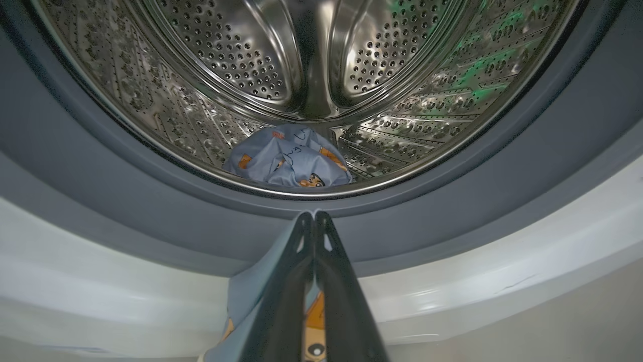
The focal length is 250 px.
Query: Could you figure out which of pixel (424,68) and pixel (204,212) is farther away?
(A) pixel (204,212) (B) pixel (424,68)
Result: B
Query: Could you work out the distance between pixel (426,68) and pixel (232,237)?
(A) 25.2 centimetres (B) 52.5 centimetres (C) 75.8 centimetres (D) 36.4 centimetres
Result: D
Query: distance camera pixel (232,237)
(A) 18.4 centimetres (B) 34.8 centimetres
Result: A
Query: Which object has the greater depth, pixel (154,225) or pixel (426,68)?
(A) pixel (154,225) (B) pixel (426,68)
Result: B
